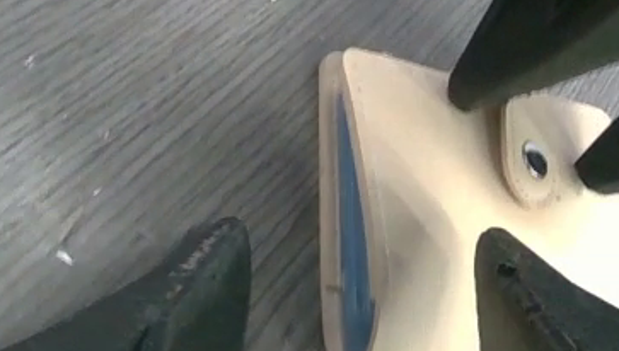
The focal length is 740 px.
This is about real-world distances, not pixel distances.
What is the direct line distance between point [89, 152] and point [607, 246]? A rough figure will do. Answer in a sentence. -> My estimate is 14cm.
please estimate depth for the light blue card at [348, 200]
A rough figure will do. Tell me briefly. -> Around 16cm.
Between point [607, 246] and point [89, 152], what's closest to the camera? Answer in a sentence. -> Point [89, 152] is the nearer one.
What is the distance between the camera and point [174, 108]? A rough figure will do. Tell me briefly. -> 15cm or so.
Could you tell me how far apart the light blue card at [348, 200] and point [113, 132] really are? A rough figure will do. Tell me briefly. -> Roughly 5cm in a straight line.
